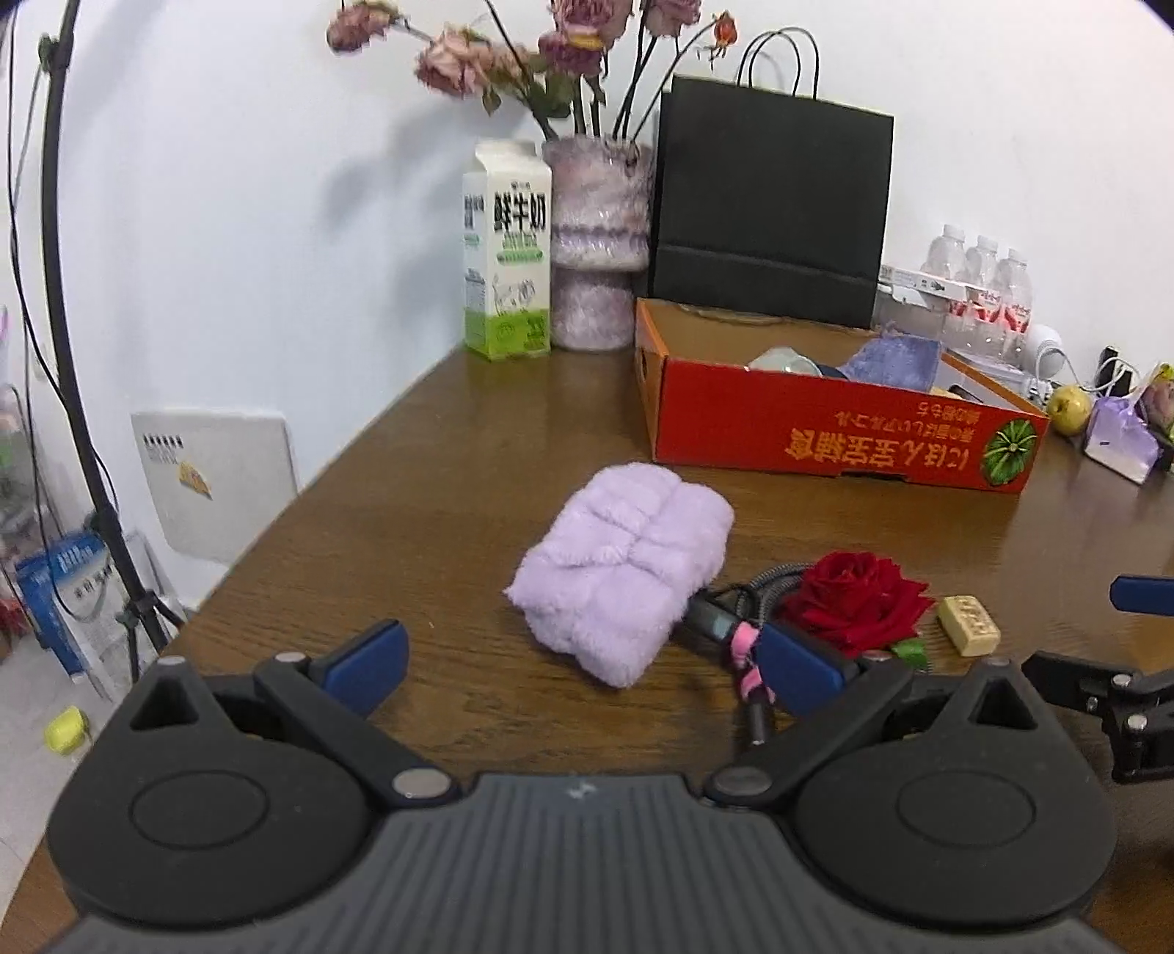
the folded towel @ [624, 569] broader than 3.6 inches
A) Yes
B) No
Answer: B
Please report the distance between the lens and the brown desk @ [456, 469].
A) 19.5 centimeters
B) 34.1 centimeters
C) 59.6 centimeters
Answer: B
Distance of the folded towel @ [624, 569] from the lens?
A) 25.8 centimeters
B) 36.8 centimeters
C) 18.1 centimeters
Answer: C
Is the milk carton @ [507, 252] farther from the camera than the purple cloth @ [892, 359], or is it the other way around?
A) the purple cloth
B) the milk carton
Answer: B
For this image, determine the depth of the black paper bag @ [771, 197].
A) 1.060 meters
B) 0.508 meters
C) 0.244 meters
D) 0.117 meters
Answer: B
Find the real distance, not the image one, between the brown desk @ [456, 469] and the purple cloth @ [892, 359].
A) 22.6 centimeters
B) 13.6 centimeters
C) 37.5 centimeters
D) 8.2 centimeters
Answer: C
